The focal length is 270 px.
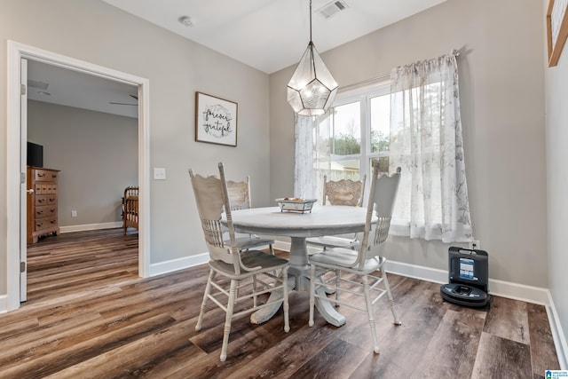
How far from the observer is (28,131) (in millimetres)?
5031

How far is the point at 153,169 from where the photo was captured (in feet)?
9.25

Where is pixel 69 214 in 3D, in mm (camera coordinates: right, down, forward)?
(-4406, 511, 5461)

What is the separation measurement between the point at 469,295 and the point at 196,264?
2.72 meters

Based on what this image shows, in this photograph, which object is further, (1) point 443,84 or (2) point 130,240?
(2) point 130,240

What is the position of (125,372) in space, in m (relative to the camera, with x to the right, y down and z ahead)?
(-0.79, 0.91, 1.32)

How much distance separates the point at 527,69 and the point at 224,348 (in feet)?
9.66

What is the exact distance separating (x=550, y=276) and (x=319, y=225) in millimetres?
1850

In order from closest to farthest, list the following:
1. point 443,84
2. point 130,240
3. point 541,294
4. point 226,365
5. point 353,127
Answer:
point 226,365 → point 541,294 → point 443,84 → point 353,127 → point 130,240

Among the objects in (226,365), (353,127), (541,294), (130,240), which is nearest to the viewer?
(226,365)

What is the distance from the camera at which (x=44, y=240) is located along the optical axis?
14.8 ft

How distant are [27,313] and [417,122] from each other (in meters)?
3.61

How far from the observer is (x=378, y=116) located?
3053 millimetres

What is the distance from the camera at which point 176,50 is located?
299 centimetres

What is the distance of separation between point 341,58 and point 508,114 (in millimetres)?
1859

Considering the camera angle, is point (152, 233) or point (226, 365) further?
point (152, 233)

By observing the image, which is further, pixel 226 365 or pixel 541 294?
pixel 541 294

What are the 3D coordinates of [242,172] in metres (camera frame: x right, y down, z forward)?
(-0.58, -0.24, 3.73)

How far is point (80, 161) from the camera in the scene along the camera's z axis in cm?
561

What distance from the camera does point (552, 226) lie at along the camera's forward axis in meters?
1.82

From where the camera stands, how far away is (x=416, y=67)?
102 inches

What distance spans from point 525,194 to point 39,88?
262 inches

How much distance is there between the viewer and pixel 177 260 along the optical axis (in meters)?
3.00
